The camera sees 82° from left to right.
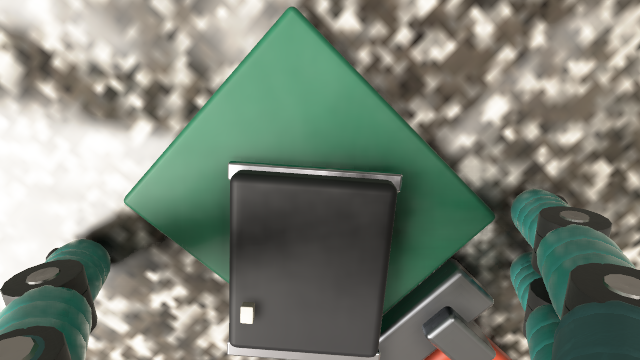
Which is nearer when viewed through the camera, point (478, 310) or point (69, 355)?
point (69, 355)

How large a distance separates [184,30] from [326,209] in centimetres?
6.7

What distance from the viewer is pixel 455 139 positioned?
12.0 cm

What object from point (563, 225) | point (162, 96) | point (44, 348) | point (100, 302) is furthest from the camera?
point (100, 302)

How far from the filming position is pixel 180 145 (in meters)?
0.115

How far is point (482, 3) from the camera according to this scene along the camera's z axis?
0.108 m

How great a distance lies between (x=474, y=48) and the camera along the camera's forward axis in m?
0.112

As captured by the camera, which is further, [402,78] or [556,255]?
[402,78]

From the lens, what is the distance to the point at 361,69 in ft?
0.371

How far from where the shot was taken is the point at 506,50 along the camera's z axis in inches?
4.43

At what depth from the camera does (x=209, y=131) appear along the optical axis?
0.373ft

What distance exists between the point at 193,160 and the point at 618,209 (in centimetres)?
14.5

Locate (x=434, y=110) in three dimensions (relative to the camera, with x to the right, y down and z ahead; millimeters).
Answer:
(36, -22, 117)

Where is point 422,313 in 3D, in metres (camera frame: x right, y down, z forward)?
(0.035, 0.046, 0.128)

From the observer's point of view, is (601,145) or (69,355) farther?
(601,145)

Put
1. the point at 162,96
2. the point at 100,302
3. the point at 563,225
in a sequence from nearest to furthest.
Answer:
the point at 563,225 → the point at 162,96 → the point at 100,302

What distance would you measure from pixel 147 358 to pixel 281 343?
60mm

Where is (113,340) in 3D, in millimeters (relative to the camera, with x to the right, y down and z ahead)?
(-78, 61, 140)

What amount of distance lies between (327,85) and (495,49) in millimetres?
52

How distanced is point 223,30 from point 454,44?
0.069 meters

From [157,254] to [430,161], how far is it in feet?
0.322

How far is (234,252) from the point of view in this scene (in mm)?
113

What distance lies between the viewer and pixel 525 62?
114 millimetres
